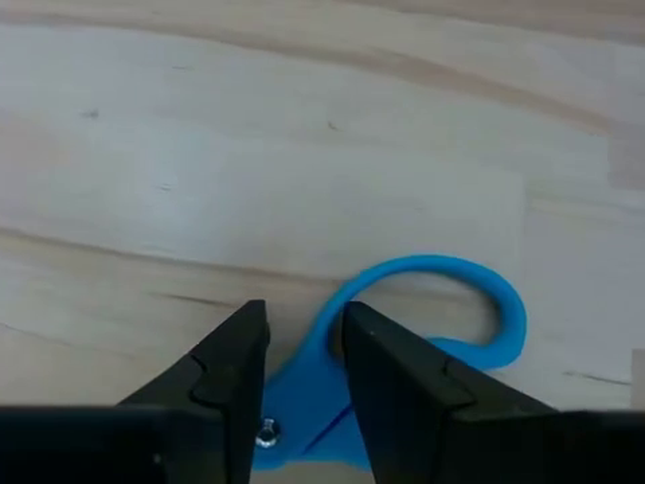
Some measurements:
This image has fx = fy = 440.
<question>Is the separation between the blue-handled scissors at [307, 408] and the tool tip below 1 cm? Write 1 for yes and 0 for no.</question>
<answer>0</answer>
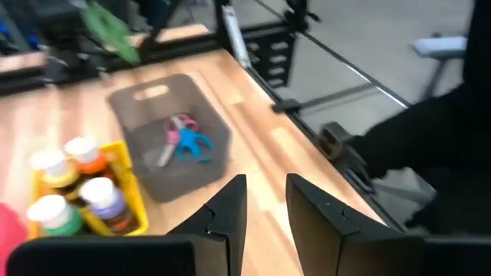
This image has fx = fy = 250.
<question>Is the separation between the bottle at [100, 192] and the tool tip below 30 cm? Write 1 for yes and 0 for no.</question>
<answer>1</answer>
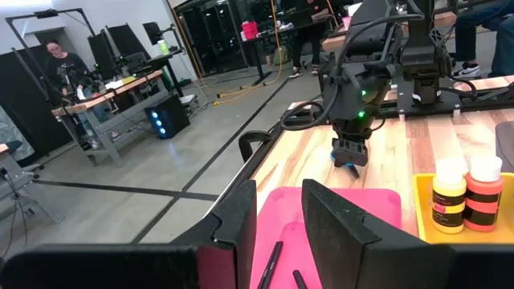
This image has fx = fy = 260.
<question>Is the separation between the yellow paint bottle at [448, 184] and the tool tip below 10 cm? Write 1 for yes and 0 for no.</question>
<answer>0</answer>
